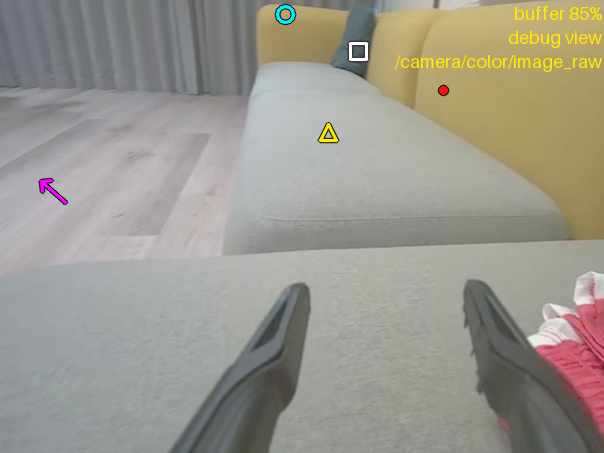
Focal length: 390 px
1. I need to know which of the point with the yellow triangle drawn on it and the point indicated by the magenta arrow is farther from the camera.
The point indicated by the magenta arrow
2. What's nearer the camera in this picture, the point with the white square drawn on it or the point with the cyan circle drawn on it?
The point with the white square drawn on it
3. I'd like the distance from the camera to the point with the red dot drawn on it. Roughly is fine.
1.2 meters
